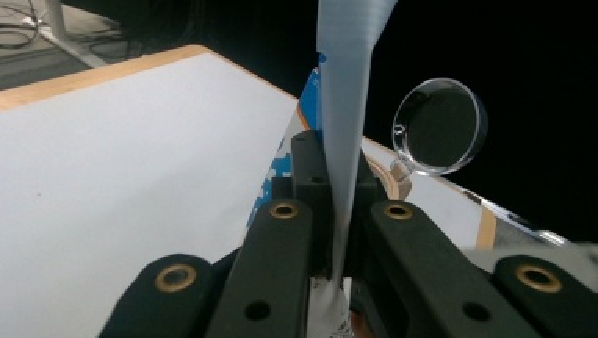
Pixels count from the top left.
- Depth reading at the spot at (357, 116)?
1: 3.9 centimetres 2: 8.4 centimetres 3: 1.8 centimetres
- 2: 8.4 centimetres
- Depth reading at the spot at (304, 176)?
1: 17.1 centimetres 2: 60.2 centimetres 3: 32.1 centimetres 4: 9.1 centimetres
- 4: 9.1 centimetres
- Depth reading at the spot at (238, 57)?
1: 157.7 centimetres 2: 400.0 centimetres 3: 99.0 centimetres 4: 251.2 centimetres
- 1: 157.7 centimetres
- Depth reading at the spot at (255, 155)?
1: 29.5 centimetres 2: 85.6 centimetres 3: 42.1 centimetres 4: 60.0 centimetres
- 3: 42.1 centimetres
- Depth reading at the spot at (277, 213)?
1: 7.9 centimetres 2: 16.5 centimetres
- 1: 7.9 centimetres
- Depth reading at the spot at (28, 165)?
1: 58.3 centimetres 2: 17.6 centimetres 3: 32.0 centimetres
- 3: 32.0 centimetres
- what is distance of the spot at (100, 85) to the camera
1: 44.0 centimetres 2: 91.9 centimetres
- 1: 44.0 centimetres
